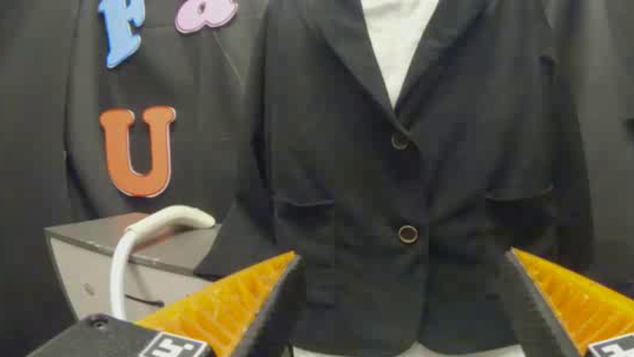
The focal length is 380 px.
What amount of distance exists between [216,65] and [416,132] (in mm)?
732

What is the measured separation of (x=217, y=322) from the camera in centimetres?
10.9

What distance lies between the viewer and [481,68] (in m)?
0.400

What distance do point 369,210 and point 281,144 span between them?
14.1cm

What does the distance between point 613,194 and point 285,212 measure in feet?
2.698

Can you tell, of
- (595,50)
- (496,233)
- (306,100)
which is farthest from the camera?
(595,50)

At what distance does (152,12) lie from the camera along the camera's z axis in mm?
966

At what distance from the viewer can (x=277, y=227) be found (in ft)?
1.516

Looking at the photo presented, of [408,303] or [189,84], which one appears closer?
[408,303]

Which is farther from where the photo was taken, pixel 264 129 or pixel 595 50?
pixel 595 50

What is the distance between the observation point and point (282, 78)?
47.4cm

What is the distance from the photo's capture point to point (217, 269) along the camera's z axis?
482 millimetres

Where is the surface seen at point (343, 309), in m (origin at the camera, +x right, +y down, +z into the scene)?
(0.022, 0.180, 0.430)

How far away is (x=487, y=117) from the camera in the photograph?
1.309 feet

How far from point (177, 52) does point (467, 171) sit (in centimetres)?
89.8

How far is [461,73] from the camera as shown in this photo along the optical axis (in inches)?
15.97

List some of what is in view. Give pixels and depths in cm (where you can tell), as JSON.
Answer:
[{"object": "black two-button blazer", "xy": [401, 151], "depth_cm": 42.3}, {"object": "curved white handle", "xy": [154, 224], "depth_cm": 67.4}, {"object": "grey cabinet", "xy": [85, 257]}]

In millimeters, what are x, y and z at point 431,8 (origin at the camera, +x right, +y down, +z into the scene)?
(138, -243, 416)
